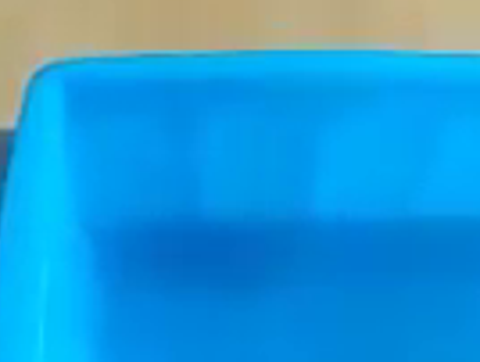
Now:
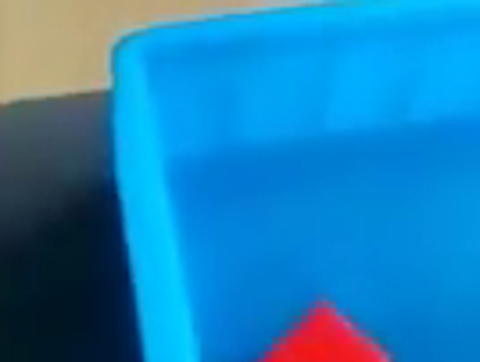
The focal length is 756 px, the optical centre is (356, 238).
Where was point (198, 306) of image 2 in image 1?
out of view
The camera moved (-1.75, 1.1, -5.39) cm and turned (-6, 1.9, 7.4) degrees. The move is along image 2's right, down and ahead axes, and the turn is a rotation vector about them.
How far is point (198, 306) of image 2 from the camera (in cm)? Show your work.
Match in image 1: out of view, so can't triangulate
Depth ≈ 25.7 cm
